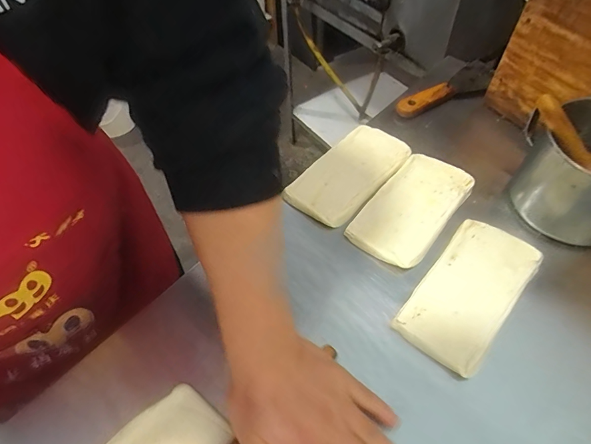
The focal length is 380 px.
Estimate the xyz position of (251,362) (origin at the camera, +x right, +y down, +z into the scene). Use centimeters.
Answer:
(-3.6, 11.5, 30.1)

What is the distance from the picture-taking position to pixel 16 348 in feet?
1.412

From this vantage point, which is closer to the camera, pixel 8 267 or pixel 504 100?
pixel 8 267

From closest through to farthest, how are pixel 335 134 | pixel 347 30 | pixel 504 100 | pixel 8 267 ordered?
pixel 8 267, pixel 504 100, pixel 347 30, pixel 335 134

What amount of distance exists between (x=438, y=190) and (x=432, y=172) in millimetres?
34

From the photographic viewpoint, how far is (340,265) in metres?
0.440

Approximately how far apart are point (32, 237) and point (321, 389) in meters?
0.254

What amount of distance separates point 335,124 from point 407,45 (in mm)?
622

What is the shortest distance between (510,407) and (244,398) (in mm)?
247

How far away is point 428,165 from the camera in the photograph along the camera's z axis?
522 mm

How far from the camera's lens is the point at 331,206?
0.476m

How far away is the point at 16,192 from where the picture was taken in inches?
9.50

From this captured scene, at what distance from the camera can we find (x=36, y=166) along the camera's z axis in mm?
240

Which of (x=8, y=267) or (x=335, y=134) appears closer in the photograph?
(x=8, y=267)

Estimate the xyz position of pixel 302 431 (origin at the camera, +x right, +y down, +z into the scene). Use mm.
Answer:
(6, 163, 286)

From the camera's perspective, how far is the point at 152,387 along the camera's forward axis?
18.79 inches

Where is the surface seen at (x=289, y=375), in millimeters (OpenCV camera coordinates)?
(-5, 126, 302)

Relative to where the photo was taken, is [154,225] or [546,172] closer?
[546,172]

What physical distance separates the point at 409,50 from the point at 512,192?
57.6cm

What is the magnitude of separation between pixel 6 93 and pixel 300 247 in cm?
31.6

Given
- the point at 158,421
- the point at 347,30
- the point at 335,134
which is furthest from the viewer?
the point at 335,134

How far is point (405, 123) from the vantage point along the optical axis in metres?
0.603

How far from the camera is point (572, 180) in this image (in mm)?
401
